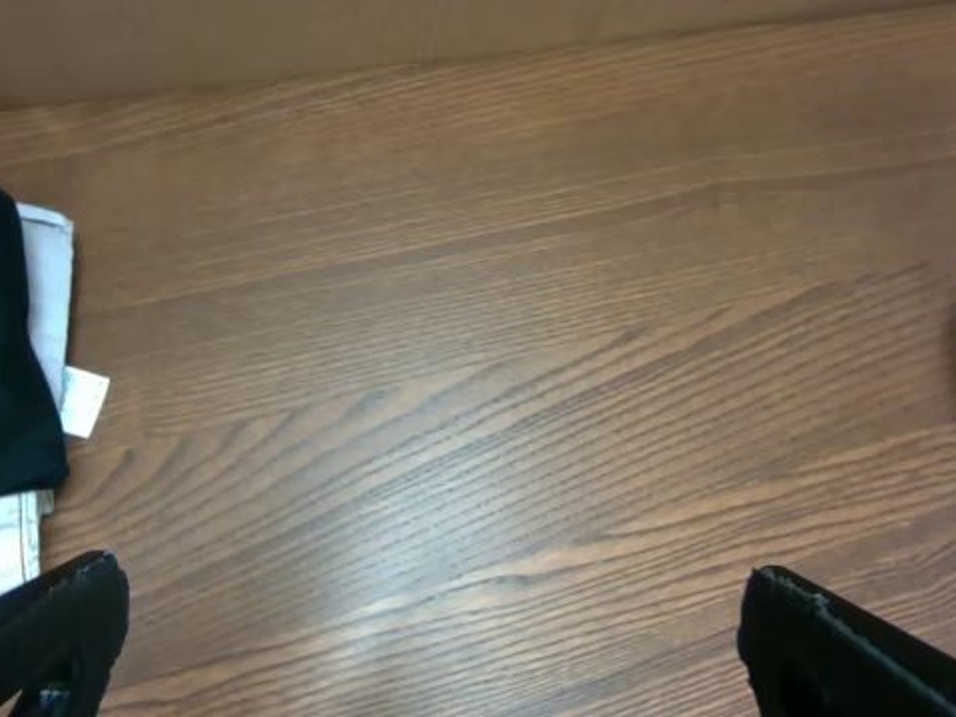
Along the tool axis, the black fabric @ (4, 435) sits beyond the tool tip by 180 mm.
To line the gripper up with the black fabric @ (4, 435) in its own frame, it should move 200 mm left and 90 mm down.
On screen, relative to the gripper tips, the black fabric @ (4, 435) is higher.
